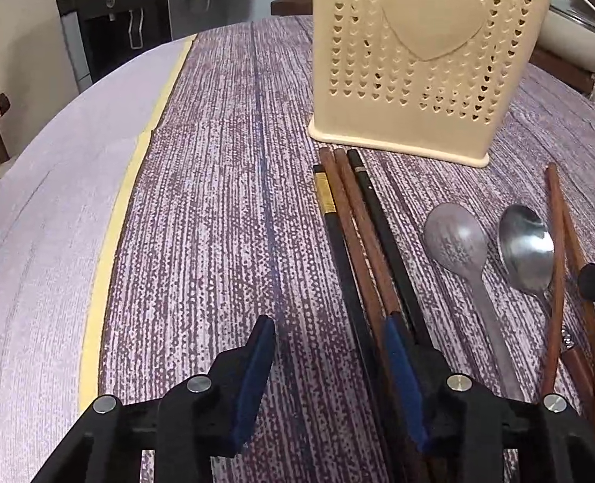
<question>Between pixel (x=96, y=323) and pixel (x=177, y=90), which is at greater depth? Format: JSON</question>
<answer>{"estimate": "pixel (x=177, y=90)"}</answer>
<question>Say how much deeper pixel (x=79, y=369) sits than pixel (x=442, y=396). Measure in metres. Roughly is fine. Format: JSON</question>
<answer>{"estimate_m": 0.05}</answer>
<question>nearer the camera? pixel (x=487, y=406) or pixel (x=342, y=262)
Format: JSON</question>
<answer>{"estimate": "pixel (x=487, y=406)"}</answer>
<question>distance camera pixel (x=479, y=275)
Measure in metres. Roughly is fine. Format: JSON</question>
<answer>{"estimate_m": 0.14}</answer>
